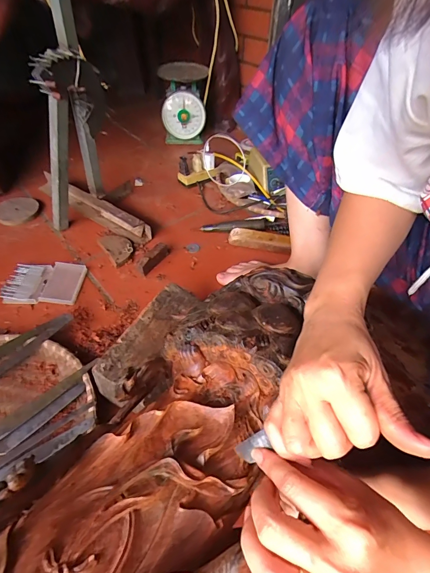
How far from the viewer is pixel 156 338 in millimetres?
496

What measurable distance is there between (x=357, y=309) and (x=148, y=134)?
1.019m

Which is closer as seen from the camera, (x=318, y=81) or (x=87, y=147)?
(x=318, y=81)

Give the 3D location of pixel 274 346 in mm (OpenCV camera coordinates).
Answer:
(54, 55, 302)

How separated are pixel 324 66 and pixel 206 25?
0.654m

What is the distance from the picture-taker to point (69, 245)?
73.8 cm

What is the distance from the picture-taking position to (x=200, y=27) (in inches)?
35.99

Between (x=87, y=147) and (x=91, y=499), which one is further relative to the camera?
(x=87, y=147)

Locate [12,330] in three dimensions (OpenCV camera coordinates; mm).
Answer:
(-351, 77, 577)

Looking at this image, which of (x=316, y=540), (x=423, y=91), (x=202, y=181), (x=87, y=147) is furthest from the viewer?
(x=202, y=181)

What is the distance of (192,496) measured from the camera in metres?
0.239

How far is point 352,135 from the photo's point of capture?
0.335 m

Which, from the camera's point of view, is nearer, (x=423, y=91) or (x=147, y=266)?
(x=423, y=91)

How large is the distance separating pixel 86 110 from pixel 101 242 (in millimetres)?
261

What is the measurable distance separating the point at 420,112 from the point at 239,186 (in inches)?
23.45

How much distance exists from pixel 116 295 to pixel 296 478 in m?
0.502

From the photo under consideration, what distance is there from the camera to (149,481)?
0.801 feet

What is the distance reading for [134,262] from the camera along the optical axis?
0.685m

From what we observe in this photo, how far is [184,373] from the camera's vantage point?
34.3 cm

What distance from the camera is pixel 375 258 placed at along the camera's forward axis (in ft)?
1.032

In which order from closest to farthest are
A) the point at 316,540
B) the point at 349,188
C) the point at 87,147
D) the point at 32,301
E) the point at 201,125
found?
the point at 316,540, the point at 349,188, the point at 32,301, the point at 87,147, the point at 201,125

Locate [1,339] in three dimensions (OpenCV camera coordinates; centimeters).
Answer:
(-35.0, 8.7, 54.4)

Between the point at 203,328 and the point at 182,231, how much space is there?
46.4 cm
